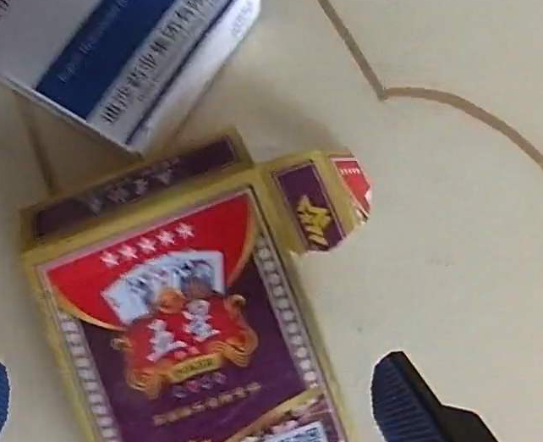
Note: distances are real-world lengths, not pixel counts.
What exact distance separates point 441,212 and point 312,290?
0.044 meters

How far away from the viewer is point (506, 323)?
0.465 feet

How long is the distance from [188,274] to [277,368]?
30 millimetres

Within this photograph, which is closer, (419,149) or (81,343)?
(81,343)

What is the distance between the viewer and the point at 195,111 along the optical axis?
0.492 ft

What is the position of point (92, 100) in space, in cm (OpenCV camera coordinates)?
(-4.6, -3.2, 12.6)

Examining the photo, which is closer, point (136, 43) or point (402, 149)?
point (136, 43)

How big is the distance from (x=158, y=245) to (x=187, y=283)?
0.011 m

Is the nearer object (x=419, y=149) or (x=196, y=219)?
(x=196, y=219)

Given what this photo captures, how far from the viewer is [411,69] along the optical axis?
155 mm

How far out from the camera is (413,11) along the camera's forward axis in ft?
0.524

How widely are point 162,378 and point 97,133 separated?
0.063 m

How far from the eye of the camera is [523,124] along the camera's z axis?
0.153 m

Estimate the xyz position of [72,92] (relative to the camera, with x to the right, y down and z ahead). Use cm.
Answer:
(-5.2, -3.4, 12.7)

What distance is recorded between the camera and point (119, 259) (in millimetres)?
116

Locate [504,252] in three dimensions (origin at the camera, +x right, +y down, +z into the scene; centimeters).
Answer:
(7.1, 0.9, 14.6)

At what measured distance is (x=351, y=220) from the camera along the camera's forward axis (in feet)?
0.415

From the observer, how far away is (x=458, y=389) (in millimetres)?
138

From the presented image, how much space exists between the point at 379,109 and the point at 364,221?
1.36 inches

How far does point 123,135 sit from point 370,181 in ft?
0.229

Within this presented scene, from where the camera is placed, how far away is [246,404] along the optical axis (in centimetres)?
11.3
